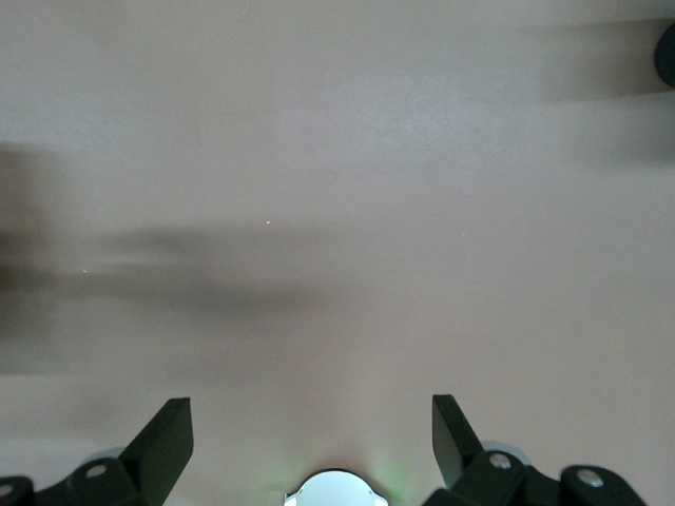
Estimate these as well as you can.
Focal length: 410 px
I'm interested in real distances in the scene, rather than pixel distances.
Prompt: dist the spot at column 550, row 374 to the spot at column 608, row 161? Roughly is fine.
Response: about 35 cm

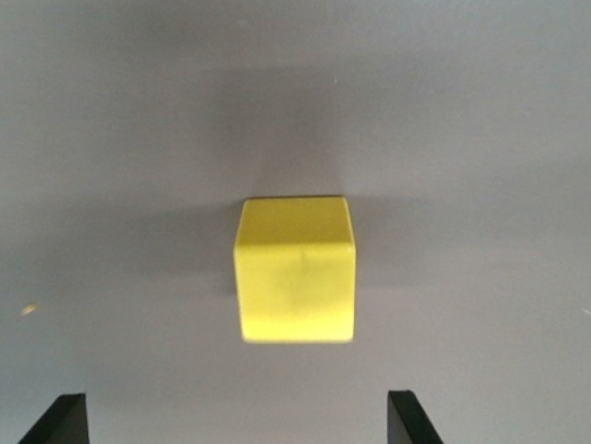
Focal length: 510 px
Prompt: dist the spot at column 369, row 295 to the spot at column 107, row 384? Roughly is fine.
Response: about 17 cm

